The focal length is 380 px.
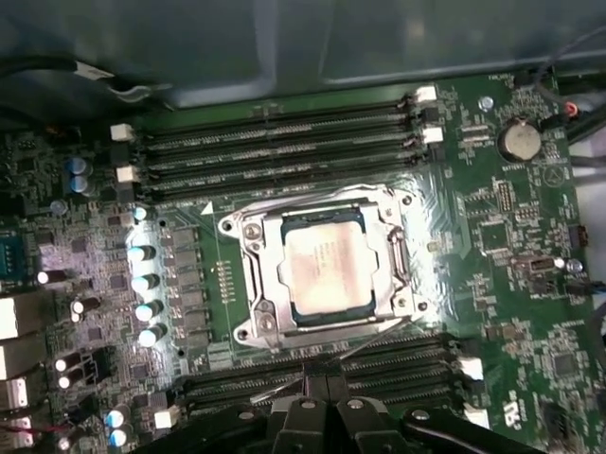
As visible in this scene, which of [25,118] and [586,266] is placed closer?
[25,118]

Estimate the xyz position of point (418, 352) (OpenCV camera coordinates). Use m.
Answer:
(0.061, 0.063, 0.194)

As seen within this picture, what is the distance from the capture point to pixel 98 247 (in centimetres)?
18.7

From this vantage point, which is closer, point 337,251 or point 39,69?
point 39,69

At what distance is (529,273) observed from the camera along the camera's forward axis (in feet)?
0.66

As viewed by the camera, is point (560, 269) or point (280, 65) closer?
point (280, 65)

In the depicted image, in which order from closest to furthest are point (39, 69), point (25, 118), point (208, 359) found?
point (39, 69), point (25, 118), point (208, 359)

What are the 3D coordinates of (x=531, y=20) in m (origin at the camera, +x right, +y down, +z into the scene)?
(0.097, -0.089, 0.157)

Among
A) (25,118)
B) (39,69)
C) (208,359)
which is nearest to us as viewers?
(39,69)

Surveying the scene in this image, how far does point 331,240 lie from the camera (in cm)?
18.7

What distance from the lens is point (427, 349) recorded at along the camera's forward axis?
0.636 ft

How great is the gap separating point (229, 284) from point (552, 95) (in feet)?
0.62

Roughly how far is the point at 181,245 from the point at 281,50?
0.10 m

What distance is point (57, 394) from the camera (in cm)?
18.3

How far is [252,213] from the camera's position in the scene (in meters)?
0.19

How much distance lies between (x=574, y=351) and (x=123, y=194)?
0.25 metres

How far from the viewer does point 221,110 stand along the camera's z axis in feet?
0.63

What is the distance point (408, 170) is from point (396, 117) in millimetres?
28

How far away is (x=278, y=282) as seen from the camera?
7.33 inches

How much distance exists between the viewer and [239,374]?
0.614 ft

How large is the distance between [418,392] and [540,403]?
0.07 meters

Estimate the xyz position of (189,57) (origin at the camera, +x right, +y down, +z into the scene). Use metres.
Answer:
(-0.045, -0.070, 0.151)

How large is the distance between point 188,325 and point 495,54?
0.664 ft
